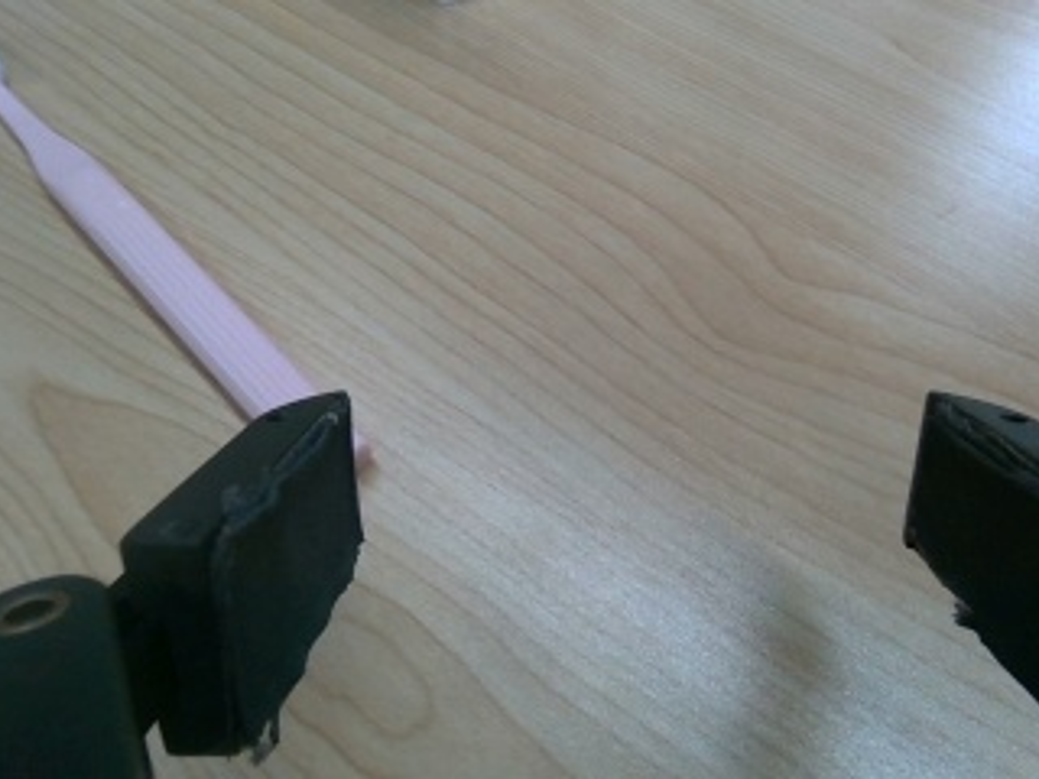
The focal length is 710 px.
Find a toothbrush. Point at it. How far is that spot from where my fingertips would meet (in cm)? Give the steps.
Where the fingertips would meet: pixel (625, 443), depth ≈ 11.2 cm
Toothbrush: pixel (215, 329), depth ≈ 14.7 cm
Ahead = object depth − fingertip depth = 14.7 − 11.2 = 3.5 cm
Right of the fingertips ≈ -8.3 cm
Down from the fingertips ≈ -2.1 cm
Total distance = √(ahead² + right² + down²) = √(3.5² + (-8.3)² + (-2.1)²) = 9.2 cm
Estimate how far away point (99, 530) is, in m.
0.123
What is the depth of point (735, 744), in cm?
11.0
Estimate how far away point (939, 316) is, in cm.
15.8
